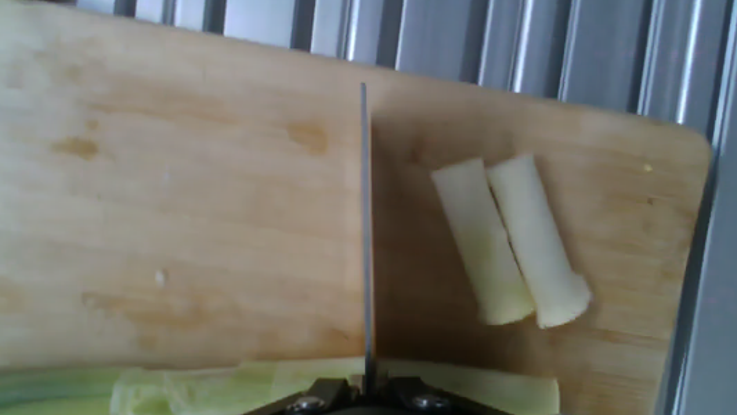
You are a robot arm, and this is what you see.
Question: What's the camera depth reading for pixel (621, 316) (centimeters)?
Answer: approx. 22 cm

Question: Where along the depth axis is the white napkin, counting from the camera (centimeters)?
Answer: white napkin not found

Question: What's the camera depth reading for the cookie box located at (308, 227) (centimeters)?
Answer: can't see any cookie box

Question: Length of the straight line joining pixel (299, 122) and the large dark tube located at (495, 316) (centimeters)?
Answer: no large dark tube visible

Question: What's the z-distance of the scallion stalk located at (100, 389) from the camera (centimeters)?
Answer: approx. 21 cm

